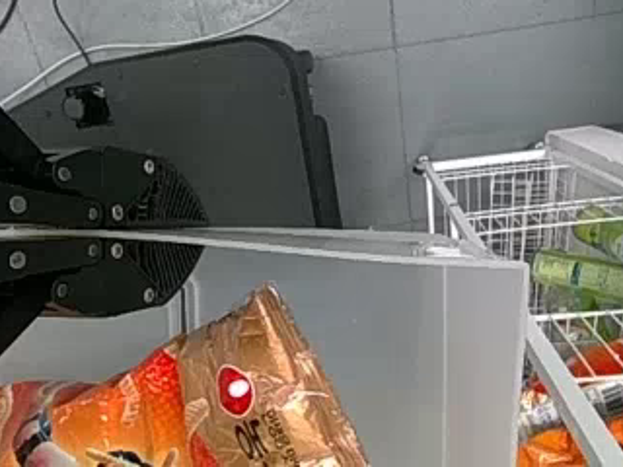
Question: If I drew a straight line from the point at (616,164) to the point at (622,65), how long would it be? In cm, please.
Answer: 37.2 cm

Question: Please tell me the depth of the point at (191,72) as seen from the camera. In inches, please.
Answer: 25.6 in

